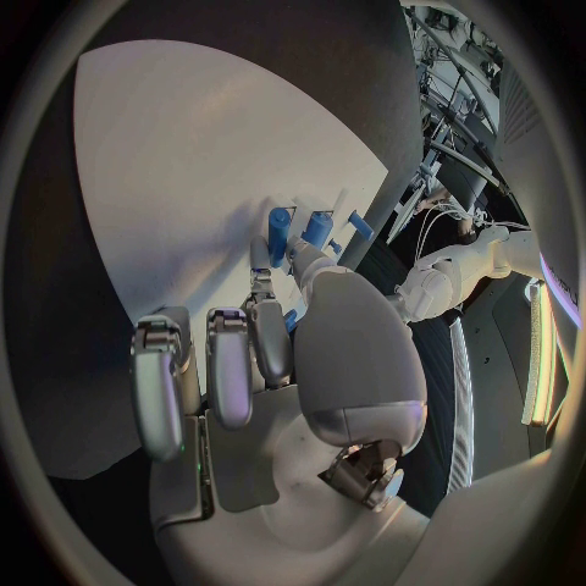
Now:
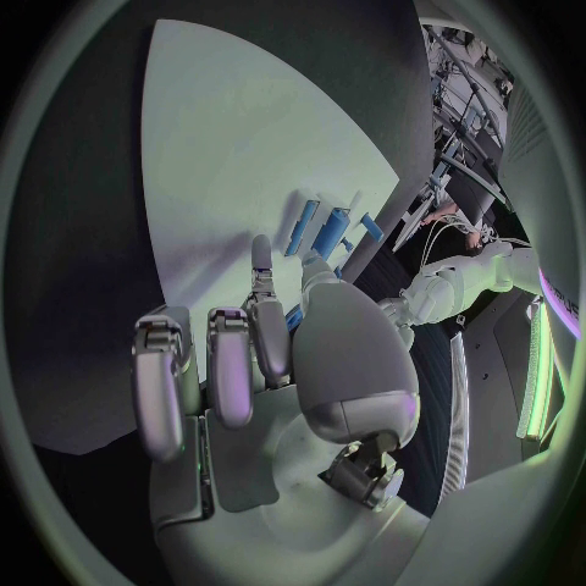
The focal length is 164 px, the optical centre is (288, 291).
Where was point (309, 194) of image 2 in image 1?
[283, 201]
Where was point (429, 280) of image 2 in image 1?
[424, 274]
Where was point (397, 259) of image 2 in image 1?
[392, 251]
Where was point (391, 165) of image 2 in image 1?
[378, 157]
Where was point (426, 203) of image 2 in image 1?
[418, 192]
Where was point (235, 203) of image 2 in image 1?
[197, 223]
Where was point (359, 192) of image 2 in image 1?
[344, 189]
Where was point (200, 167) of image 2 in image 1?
[150, 194]
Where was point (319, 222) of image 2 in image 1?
[298, 230]
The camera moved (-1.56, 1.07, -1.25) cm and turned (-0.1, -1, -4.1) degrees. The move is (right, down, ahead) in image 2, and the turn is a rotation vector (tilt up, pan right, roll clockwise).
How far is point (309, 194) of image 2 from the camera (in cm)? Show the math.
Same point in image 1: (283, 201)
Lens distortion: too large to triangulate
Depth by eye ~ 13.4 cm
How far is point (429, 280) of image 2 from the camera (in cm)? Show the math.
Same point in image 1: (424, 274)
Lens distortion: too large to triangulate
Depth by eye ~ 29.2 cm
